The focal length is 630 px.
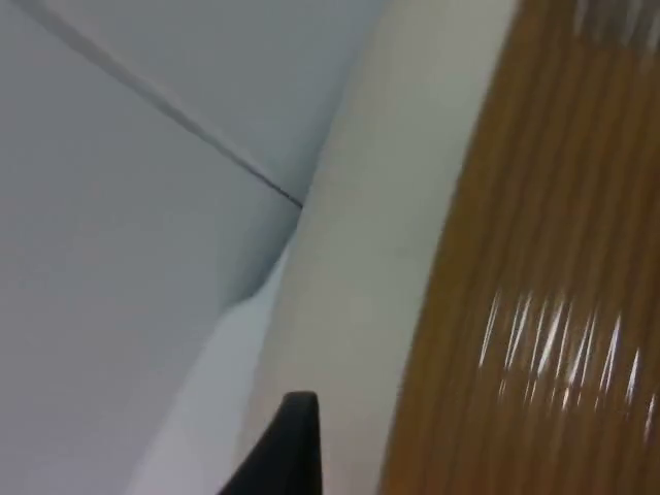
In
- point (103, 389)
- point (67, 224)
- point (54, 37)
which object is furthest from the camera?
point (103, 389)

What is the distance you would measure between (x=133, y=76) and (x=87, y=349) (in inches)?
8.75

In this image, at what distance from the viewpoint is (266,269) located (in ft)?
2.12

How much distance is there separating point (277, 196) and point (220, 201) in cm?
7.3

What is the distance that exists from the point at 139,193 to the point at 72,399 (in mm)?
183

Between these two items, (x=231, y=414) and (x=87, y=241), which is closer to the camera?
(x=87, y=241)

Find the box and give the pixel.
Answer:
(361, 259)

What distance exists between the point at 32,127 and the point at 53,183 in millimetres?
42

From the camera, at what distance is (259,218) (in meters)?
0.61

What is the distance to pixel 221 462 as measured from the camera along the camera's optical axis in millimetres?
562

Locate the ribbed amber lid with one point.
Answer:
(536, 310)

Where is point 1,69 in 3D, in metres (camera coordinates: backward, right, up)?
(-0.379, -0.198, 0.112)

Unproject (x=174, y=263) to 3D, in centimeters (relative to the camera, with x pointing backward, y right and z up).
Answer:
(-55.3, -13.9, -0.4)

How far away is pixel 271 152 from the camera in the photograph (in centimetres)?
58.6

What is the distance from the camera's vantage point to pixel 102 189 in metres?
0.47

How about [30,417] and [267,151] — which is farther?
[267,151]

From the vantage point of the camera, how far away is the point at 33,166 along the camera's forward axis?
421 mm

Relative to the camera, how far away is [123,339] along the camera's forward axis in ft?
1.78

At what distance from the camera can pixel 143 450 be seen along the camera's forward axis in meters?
0.61
